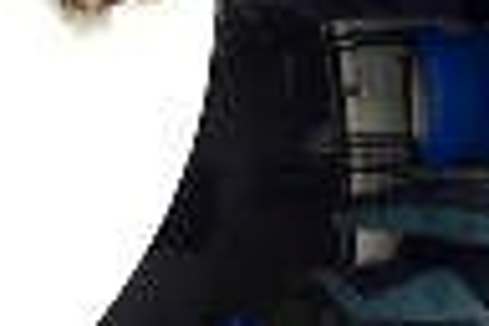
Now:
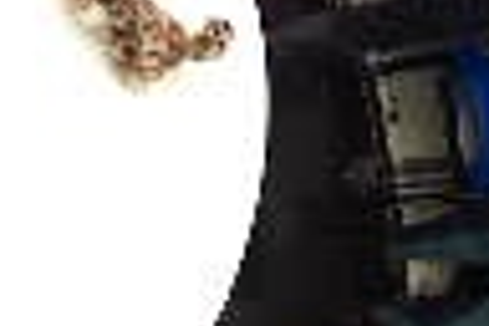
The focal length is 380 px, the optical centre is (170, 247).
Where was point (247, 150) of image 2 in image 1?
[183, 91]
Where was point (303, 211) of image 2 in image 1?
[255, 173]
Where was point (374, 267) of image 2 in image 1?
[319, 231]
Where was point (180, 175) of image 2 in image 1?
[116, 110]
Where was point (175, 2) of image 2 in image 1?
out of view
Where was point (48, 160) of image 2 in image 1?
out of view
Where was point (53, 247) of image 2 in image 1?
out of view
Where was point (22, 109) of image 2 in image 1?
out of view
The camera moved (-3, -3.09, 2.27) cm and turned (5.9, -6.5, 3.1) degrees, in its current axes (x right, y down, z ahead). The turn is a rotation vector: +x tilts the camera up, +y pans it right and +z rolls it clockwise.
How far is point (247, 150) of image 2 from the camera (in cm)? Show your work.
Match in image 1: (183, 91)
Lens distortion: too large to triangulate
Estimated depth ≈ 44.4 cm
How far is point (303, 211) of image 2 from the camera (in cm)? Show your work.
Match in image 1: (255, 173)
Lens distortion: small
Without the rotation = (255, 173) rotated by (-5.9, 6.5, -3.1) degrees = (297, 206)
Disparity in x = 297 - 303 = -6 px, too small to triangulate
Estimated depth ≈ 159.6 cm
